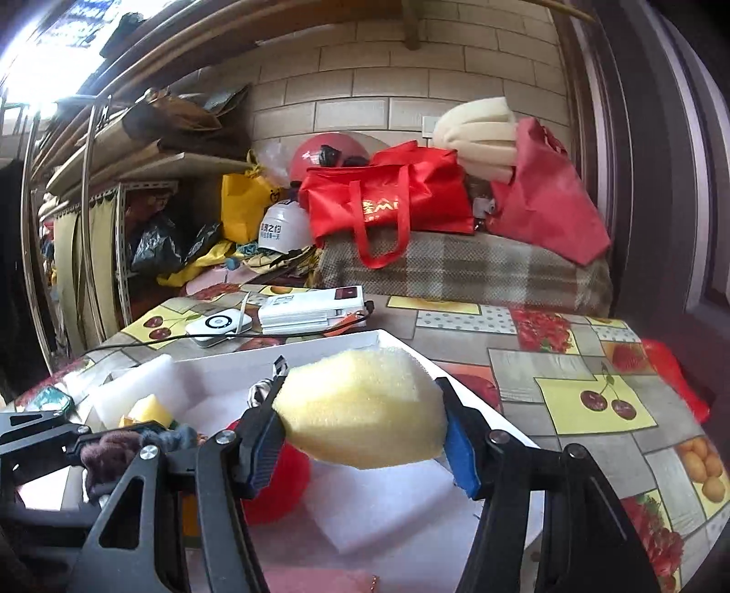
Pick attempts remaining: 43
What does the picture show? A gripper holds a pale yellow sponge over a white tray of items on a fruit-patterned table, with bags and helmets behind it.
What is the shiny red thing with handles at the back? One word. Bag
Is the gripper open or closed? Partly open, gripping something
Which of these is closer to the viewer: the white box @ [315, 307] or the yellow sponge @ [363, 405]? The yellow sponge.
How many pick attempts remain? There are 43 pick attempts remaining.
